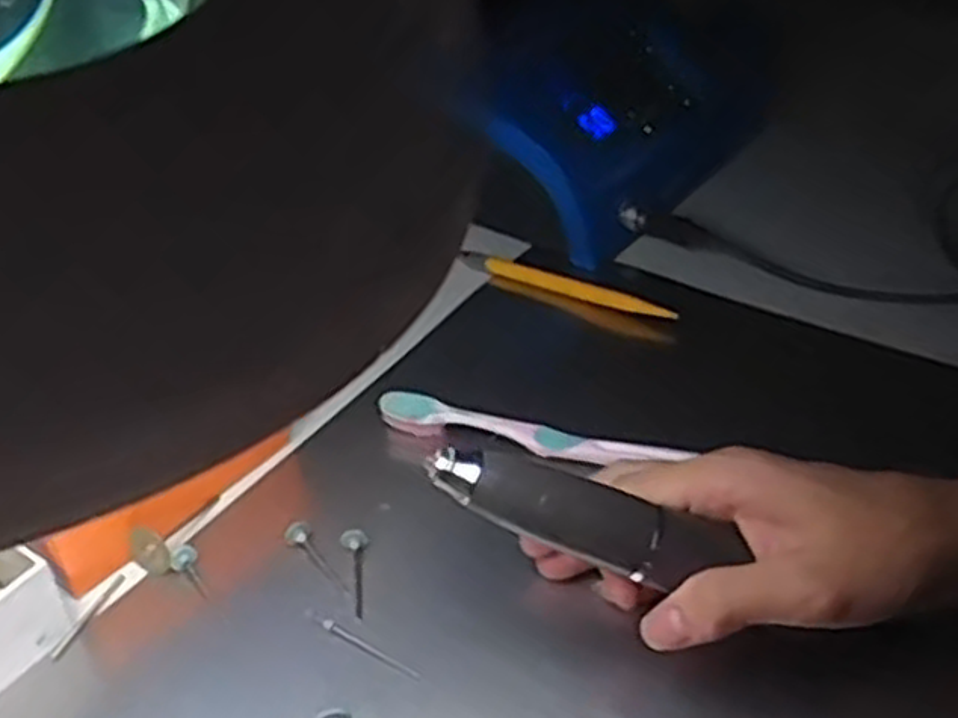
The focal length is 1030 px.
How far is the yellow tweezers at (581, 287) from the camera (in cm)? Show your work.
Edge pixels: (459, 255), (677, 319)
Real size parallel to the image plane ≈ 12.4 cm
Apparent size = √((677 − 459)² + (319 − 255)²) = 227 px
Distance from the camera = focal length × real size / apparent size = 1030 × 12.4 / 227 = 56.3 cm
